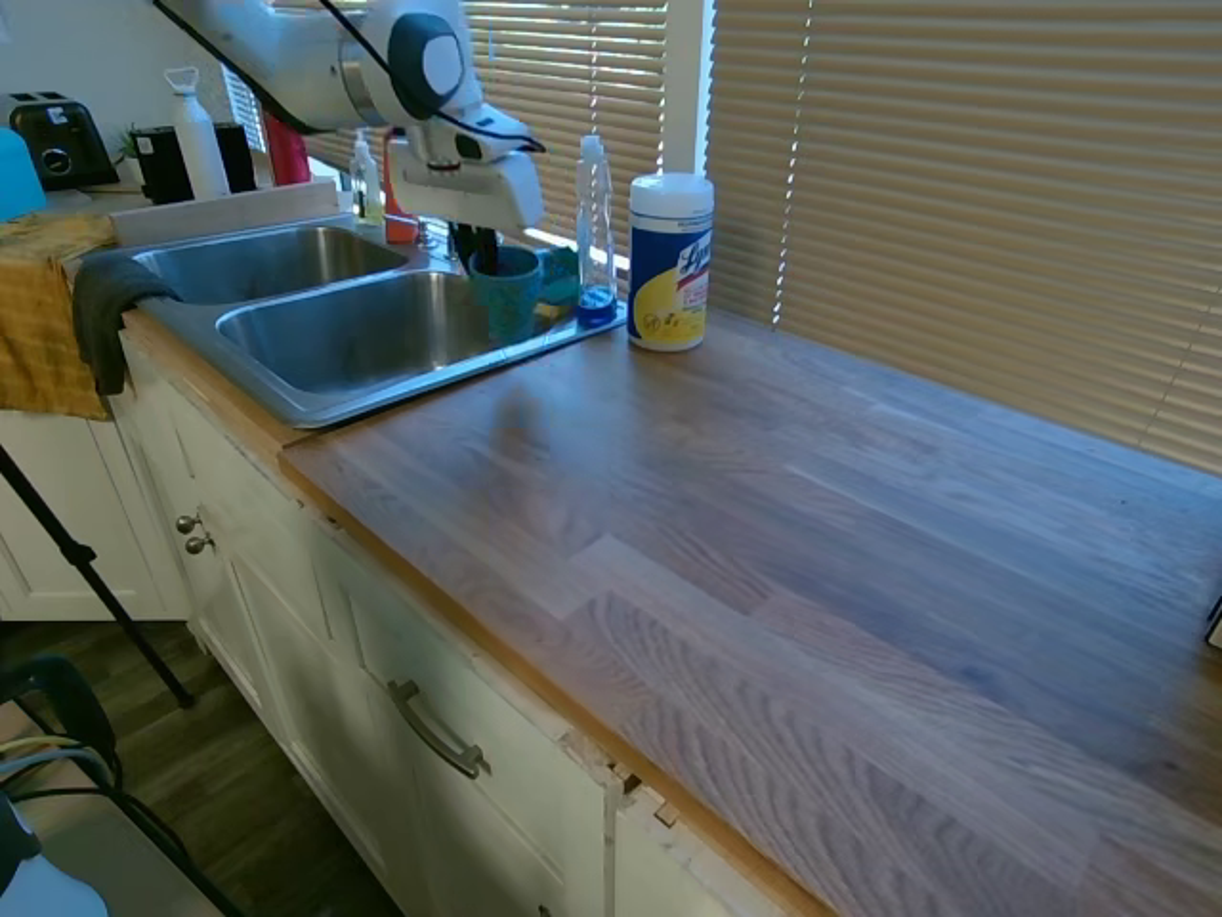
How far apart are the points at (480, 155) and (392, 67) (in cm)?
12.9
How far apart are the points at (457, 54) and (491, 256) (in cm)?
23.1
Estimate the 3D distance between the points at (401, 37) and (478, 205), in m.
0.199
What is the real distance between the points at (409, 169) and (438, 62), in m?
0.199
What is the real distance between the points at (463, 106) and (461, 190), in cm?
8.9
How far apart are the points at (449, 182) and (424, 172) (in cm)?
3.7
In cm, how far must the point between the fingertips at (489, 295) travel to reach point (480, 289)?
1.6
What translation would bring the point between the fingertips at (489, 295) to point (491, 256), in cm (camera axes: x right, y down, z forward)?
0.9, -3.5, -4.0
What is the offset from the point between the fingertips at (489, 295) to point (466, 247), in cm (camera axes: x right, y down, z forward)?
-1.9, -4.6, -4.4
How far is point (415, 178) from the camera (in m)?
0.841
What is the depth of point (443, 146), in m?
0.753
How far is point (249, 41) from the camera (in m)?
0.607
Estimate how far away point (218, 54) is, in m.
0.609
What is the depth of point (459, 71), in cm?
68.5
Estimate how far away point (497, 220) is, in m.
0.800
